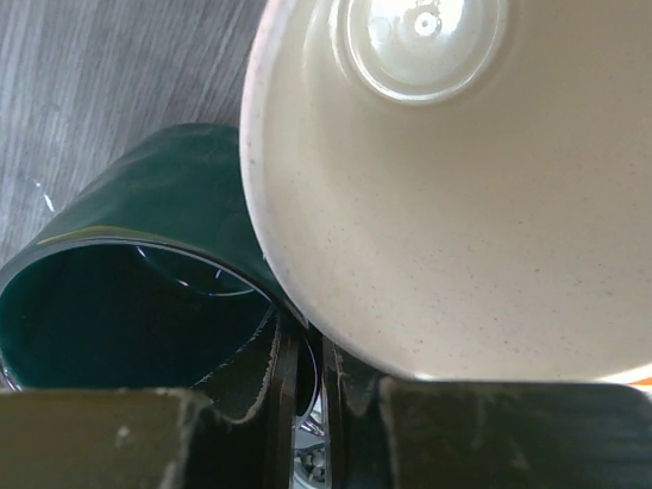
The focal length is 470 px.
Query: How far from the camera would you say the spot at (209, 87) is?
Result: 7.1 inches.
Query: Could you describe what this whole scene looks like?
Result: A glossy cream-coloured vessel with small speckles fills much of the right side, next to a dark green cup lying with its opening in view. Behind them is a grey surface with a streaky, wood-like grain. Dark gripper fingers run along the bottom edge.
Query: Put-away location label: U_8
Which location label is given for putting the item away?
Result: The put-away location label is U_8.
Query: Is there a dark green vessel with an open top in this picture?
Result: Yes, there is.
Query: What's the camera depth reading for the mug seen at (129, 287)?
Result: 7.0 inches.
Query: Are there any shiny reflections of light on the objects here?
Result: Yes, bright glints on the glossy surfaces.
